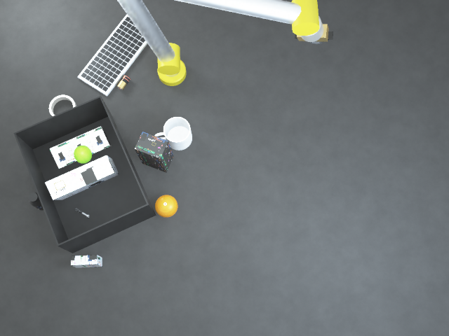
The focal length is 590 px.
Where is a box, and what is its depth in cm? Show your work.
Pixel: (86, 261)
Edges: (71, 262), (101, 260)
Size in the image = sqrt((101 - 71)^2 + (262 - 260)^2) = 30 px
Physical size ≈ 9.3 cm
Distance from the camera = focal length * physical size / size in the image = 590 * 9.3 / 30 = 182.9 cm
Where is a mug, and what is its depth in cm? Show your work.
Pixel: (177, 133)
Edges: (165, 123), (190, 142)
Size in the image = sqrt((190 - 165)^2 + (142 - 123)^2) = 31 px
Physical size ≈ 10.7 cm
Distance from the camera = focal length * physical size / size in the image = 590 * 10.7 / 31 = 203.6 cm
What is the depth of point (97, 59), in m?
2.127
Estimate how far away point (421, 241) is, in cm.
194.4
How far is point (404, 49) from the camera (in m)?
2.131
